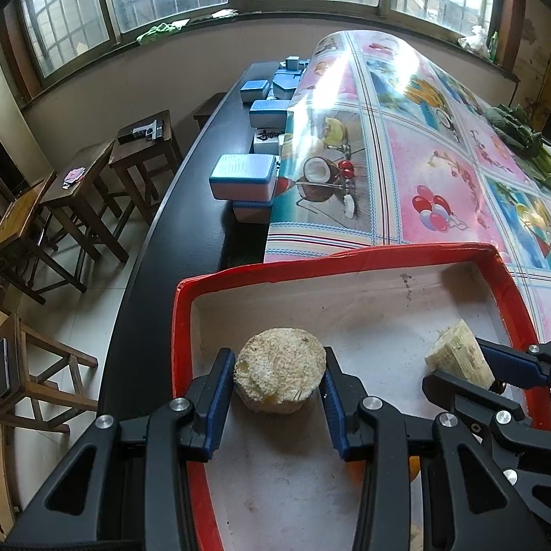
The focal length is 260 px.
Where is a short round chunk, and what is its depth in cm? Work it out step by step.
Location: (279, 371)
Endpoints: (234, 371), (324, 371)
Size in pixels = 324 - 234 = 90 px
Physical size ≈ 3.7 cm
Distance = focal length * physical size / size in pixels = 260 * 3.7 / 90 = 10.7 cm
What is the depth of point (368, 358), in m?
0.130
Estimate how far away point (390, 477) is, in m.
0.047
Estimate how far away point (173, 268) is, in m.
0.167
